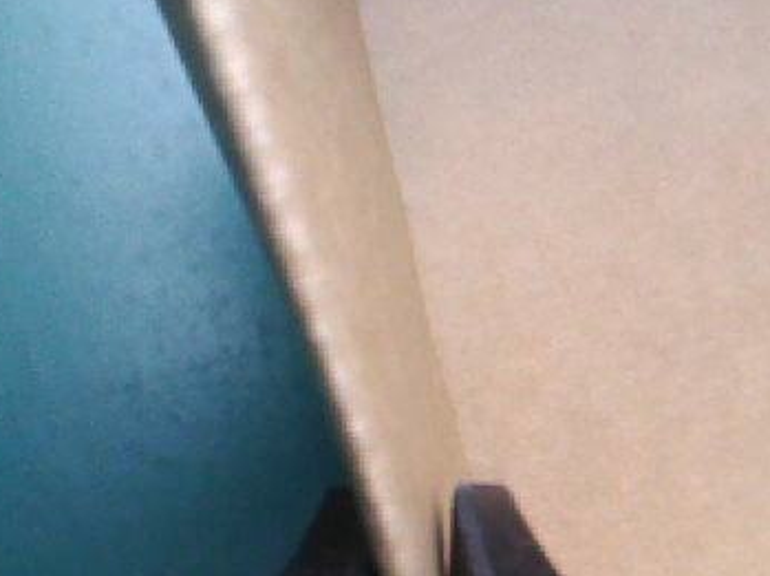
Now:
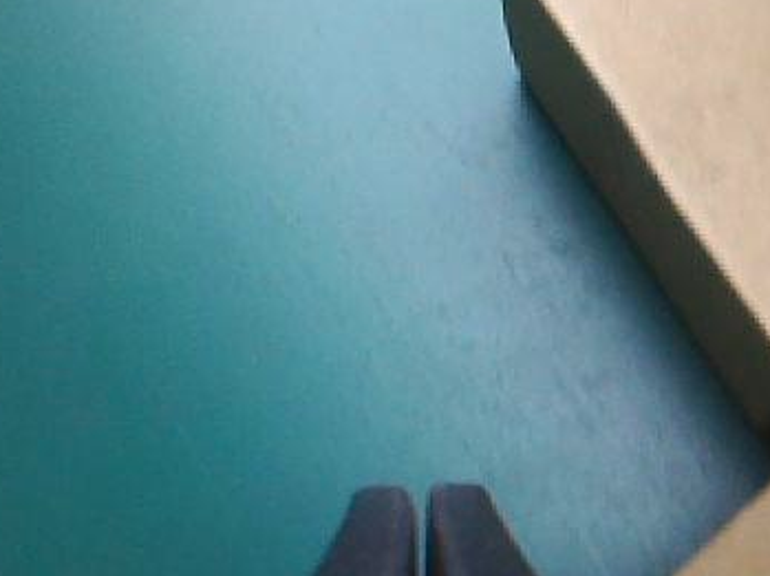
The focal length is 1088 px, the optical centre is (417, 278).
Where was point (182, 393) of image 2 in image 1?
out of view
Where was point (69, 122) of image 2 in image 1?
out of view
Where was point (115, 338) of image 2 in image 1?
out of view
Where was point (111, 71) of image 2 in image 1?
out of view
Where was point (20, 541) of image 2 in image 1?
out of view
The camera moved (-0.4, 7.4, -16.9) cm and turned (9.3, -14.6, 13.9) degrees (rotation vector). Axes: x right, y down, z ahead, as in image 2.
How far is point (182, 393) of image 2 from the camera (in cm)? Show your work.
Match in image 1: out of view, so can't triangulate
Depth by eye ≈ 40.2 cm
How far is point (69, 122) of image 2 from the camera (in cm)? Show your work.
Match in image 1: out of view, so can't triangulate
Depth by eye ≈ 44.1 cm
